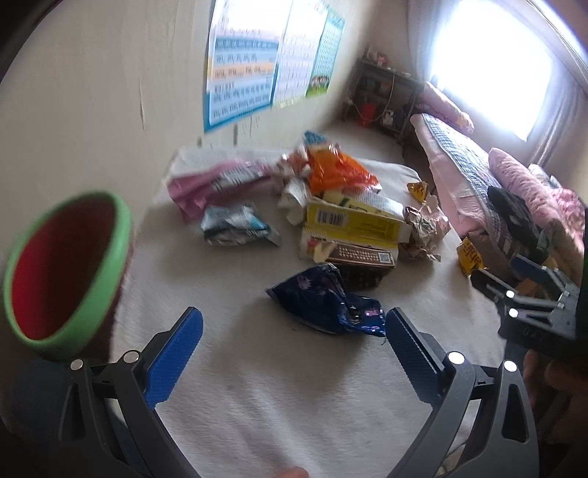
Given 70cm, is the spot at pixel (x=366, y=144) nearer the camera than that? Nope.
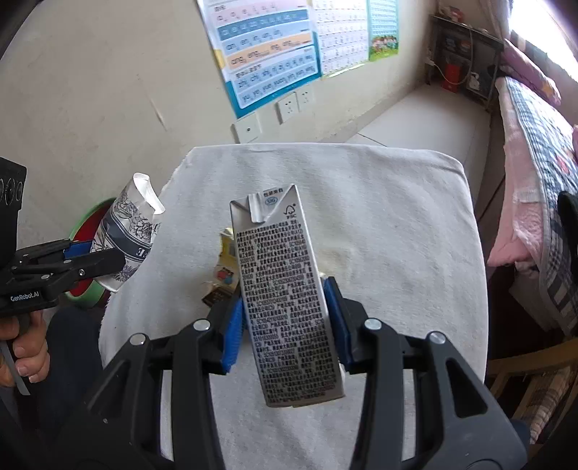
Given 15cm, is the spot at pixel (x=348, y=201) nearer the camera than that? Nope.
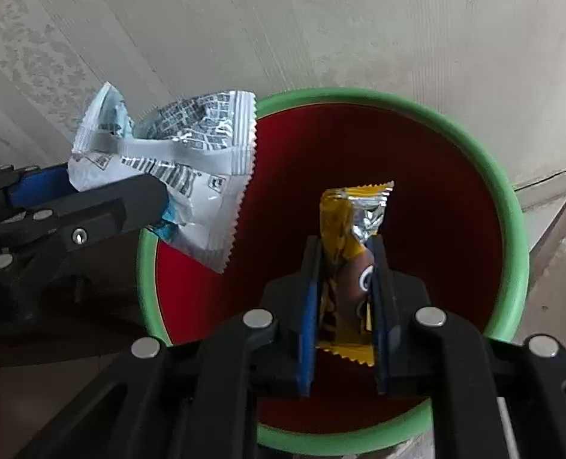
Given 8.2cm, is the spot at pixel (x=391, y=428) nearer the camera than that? Nope.
